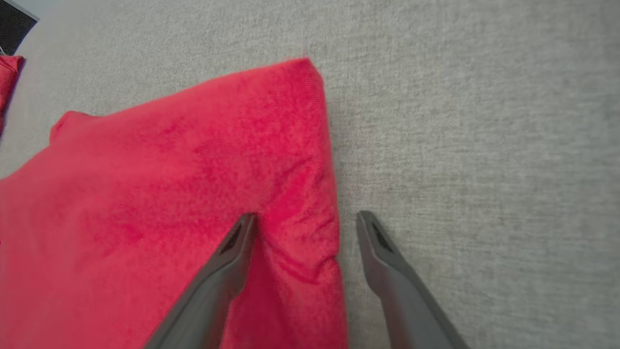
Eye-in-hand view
direct distance pixel (309, 126)–pixel (96, 193) (centimeters) = 10.9
estimated depth of pixel (155, 71) (centimeters) = 16.3
pixel (142, 169) camera range (centimeters) = 11.2
dist pixel (259, 310) to pixel (155, 71) (centimeters) = 16.0
depth reading for pixel (309, 126) (centimeters) = 9.2
distance camera to pixel (96, 193) (centimeters) = 11.6
pixel (259, 310) observed depth (centimeters) = 8.9
